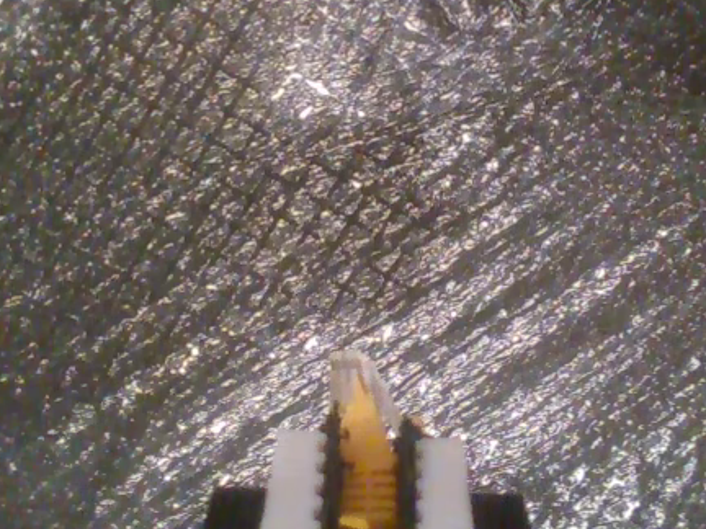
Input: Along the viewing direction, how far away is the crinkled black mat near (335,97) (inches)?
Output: 10.7
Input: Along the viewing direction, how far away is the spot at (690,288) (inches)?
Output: 11.7
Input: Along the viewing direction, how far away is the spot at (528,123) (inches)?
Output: 11.0
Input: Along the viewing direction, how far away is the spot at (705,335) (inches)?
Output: 11.8
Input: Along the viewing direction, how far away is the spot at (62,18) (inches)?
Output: 10.2
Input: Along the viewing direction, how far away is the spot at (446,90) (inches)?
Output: 10.8
